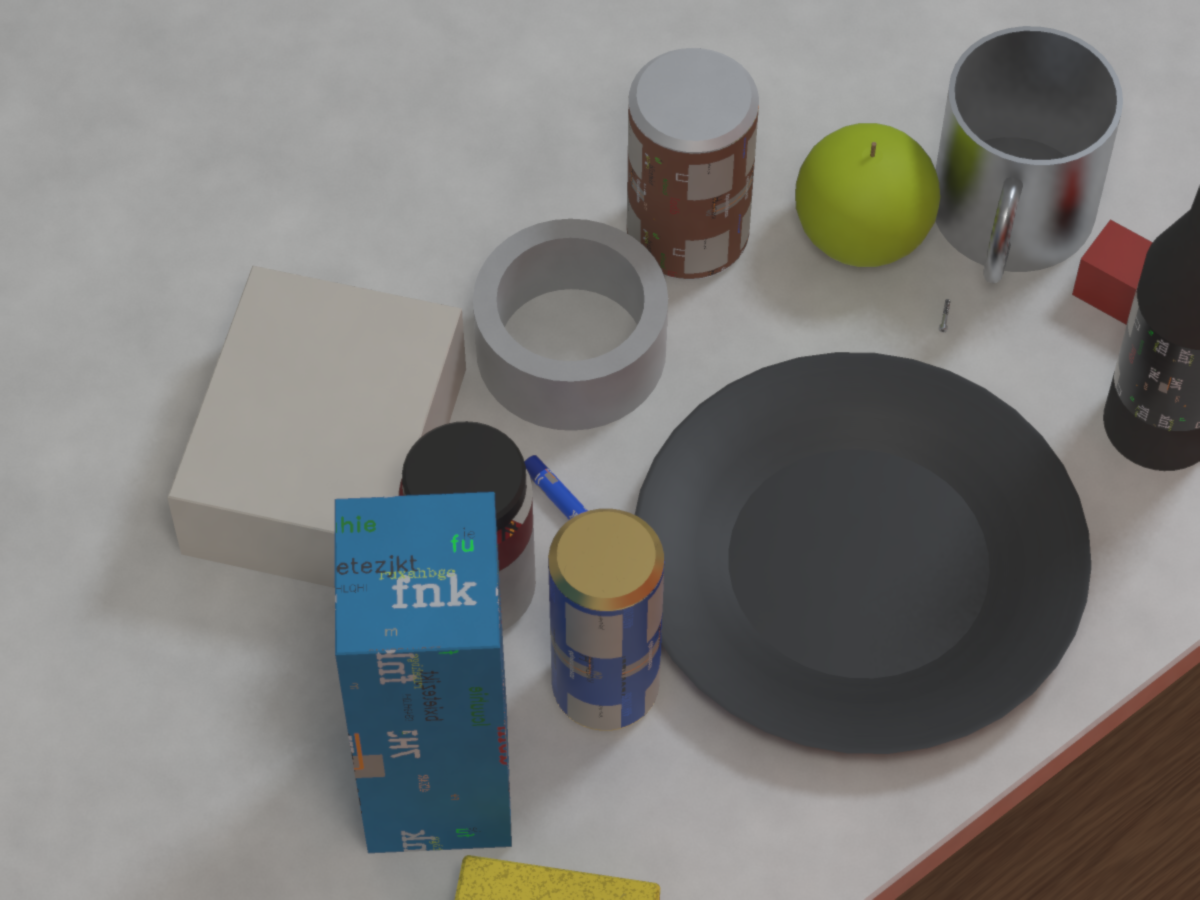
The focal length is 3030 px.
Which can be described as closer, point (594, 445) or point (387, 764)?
point (387, 764)

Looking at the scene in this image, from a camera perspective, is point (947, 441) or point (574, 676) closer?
point (574, 676)

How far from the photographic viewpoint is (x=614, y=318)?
1605mm

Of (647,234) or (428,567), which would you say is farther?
(647,234)

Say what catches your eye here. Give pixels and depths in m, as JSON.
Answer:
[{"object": "can", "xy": [605, 618], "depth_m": 1.376}, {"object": "battery", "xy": [553, 487], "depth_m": 1.540}]

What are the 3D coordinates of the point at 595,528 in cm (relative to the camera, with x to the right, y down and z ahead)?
(-0.2, 3.6, 138.6)

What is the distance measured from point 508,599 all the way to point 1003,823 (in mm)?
937

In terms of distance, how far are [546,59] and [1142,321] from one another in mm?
400

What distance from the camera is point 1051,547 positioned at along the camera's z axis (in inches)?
59.72

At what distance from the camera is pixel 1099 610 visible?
1.51 metres

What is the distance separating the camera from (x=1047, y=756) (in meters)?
1.47

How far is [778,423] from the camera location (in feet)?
5.11

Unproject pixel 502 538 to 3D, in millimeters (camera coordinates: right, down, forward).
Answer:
(-46, 42, 1427)

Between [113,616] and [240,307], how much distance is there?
0.553 feet

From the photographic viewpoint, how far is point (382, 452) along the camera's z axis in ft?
4.90

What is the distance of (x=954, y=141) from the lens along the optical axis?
1.56 m

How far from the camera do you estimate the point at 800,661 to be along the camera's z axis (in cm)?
149.6

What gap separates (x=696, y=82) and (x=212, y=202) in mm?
286
